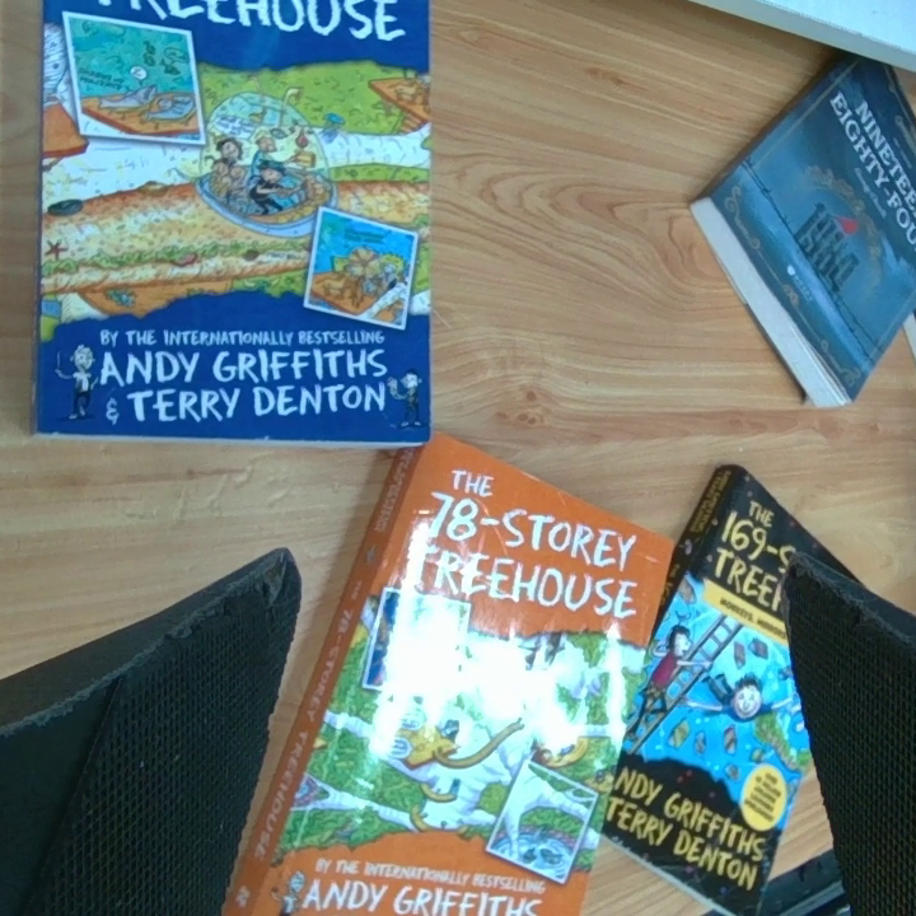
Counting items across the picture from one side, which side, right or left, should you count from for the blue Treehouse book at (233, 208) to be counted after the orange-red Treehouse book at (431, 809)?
right
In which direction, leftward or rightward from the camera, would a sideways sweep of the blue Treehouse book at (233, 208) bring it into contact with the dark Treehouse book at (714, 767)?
rightward
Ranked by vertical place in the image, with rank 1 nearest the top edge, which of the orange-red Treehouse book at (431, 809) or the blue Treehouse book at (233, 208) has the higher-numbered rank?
the orange-red Treehouse book
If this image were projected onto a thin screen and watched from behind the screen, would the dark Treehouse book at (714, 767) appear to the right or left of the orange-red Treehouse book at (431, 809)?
left
